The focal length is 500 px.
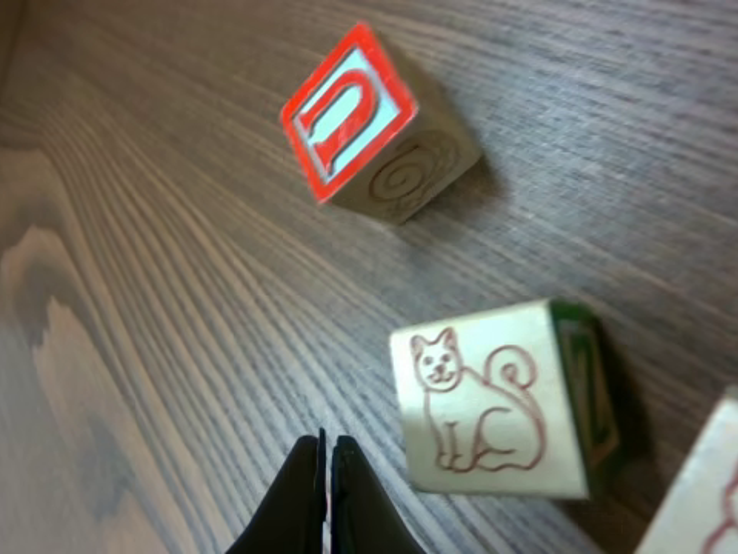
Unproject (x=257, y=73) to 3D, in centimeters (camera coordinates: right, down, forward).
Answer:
(-4.0, -7.3, 17.5)

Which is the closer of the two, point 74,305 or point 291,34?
point 291,34

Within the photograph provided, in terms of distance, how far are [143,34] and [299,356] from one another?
18.3cm

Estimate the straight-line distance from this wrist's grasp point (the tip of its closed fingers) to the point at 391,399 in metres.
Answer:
0.038

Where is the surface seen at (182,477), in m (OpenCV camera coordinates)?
(-0.070, 0.075, 0.180)

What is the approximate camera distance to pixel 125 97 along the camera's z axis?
235 mm

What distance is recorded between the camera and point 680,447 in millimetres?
94

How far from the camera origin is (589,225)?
0.106 metres

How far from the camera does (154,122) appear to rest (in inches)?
8.50

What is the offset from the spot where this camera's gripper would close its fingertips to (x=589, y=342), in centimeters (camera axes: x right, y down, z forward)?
(4.9, -2.3, 0.1)

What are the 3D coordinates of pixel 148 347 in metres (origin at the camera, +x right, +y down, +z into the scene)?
(-0.093, 0.029, 0.202)

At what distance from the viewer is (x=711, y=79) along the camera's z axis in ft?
0.316

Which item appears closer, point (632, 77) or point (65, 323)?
point (632, 77)

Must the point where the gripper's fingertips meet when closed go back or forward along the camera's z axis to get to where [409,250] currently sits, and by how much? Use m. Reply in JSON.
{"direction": "forward", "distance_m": 0.036}

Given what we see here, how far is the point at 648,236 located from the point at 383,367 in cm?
6.7

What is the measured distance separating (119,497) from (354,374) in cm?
14.1

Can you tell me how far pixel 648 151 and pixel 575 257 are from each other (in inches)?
0.95

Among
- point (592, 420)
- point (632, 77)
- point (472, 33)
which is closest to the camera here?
point (592, 420)

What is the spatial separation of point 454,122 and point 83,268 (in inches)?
8.39

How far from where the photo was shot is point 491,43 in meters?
0.123

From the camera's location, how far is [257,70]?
175mm

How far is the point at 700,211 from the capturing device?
0.095 m

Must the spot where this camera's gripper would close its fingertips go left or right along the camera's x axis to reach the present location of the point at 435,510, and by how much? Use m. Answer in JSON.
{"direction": "right", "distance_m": 0.024}

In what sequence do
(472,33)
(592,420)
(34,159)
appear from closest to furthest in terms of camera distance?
1. (592,420)
2. (472,33)
3. (34,159)

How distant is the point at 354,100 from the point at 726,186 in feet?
0.234

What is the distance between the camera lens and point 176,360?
18.9 cm
